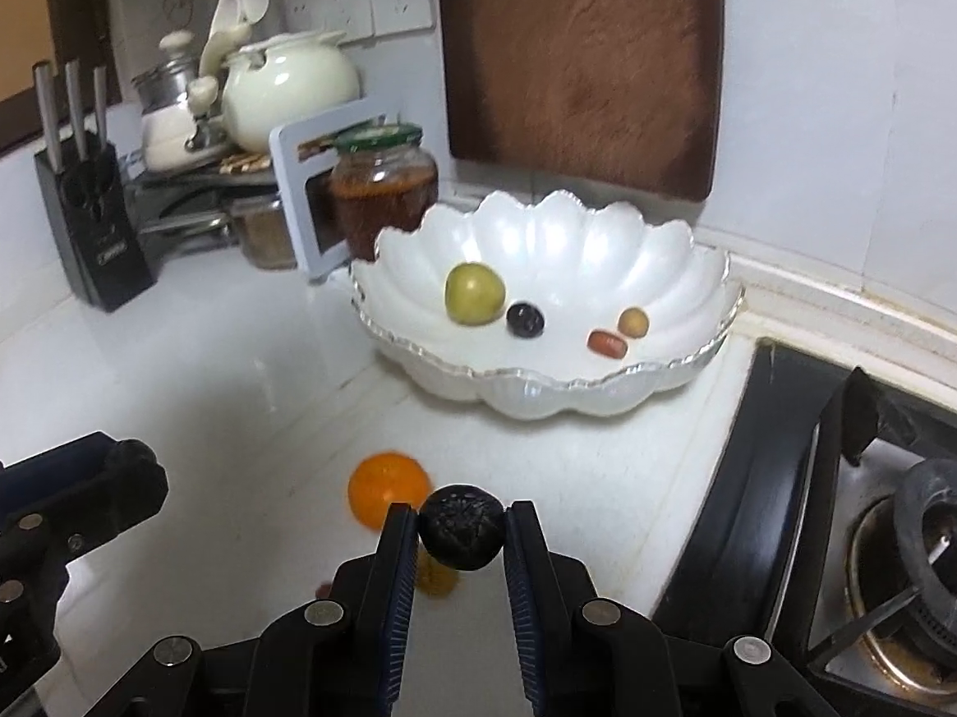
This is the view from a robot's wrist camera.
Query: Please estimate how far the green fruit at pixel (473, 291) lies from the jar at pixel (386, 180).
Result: approximately 0.141 metres
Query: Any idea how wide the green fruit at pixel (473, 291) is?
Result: approximately 0.046 metres
